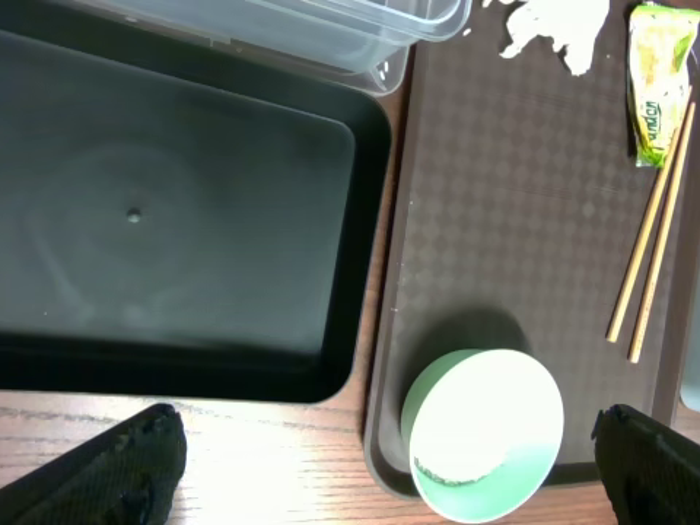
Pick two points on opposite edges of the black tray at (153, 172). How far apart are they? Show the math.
Physical size ≈ 19.3 cm
Opposite edges: (140, 393), (156, 35)
Apparent size = √((156 - 140)² + (393 - 35)²) = 358 px
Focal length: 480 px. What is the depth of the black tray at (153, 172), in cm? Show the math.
Depth = focal length × physical size / apparent size = 480 × 19.3 / 358 = 25.9 cm
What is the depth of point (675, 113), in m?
0.403
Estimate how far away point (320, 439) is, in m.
0.321
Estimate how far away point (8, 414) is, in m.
0.256
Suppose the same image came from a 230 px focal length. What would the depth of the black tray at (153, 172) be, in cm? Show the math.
Depth = focal length × physical size / apparent size = 230 × 19.3 / 358 = 12.4 cm
